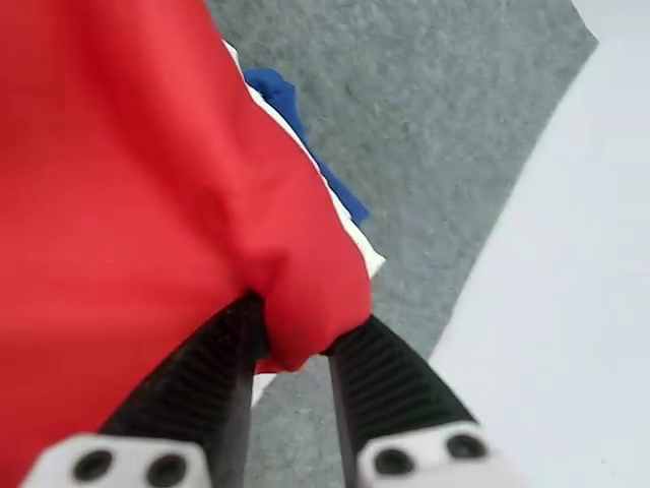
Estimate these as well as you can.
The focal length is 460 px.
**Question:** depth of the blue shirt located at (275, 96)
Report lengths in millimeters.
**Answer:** 265 millimeters.

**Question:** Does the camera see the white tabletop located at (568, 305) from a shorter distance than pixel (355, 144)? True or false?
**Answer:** False.

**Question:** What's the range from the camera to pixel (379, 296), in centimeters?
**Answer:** 39.1 centimeters.

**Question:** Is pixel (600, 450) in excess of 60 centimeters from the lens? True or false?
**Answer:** False.

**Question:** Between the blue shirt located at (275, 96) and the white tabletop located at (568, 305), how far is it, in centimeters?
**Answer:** 29.7 centimeters.

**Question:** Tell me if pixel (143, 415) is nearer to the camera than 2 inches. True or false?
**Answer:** False.

